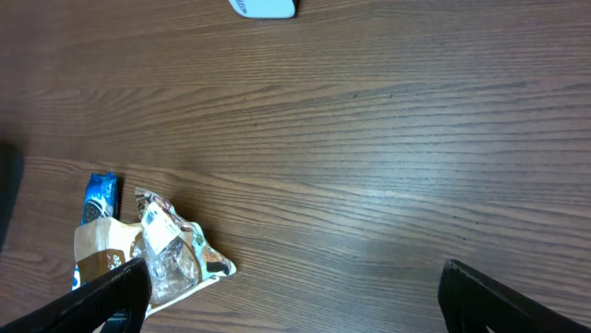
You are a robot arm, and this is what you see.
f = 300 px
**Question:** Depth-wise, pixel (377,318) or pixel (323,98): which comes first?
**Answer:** Pixel (377,318)

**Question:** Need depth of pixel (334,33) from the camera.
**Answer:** Approx. 14.4 inches

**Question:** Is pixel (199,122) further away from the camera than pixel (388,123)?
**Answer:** Yes

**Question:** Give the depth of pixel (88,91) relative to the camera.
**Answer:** Approx. 19.9 inches

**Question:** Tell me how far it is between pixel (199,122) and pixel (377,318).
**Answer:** Approx. 12.8 inches

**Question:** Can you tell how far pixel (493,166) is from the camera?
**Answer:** Approx. 11.3 inches

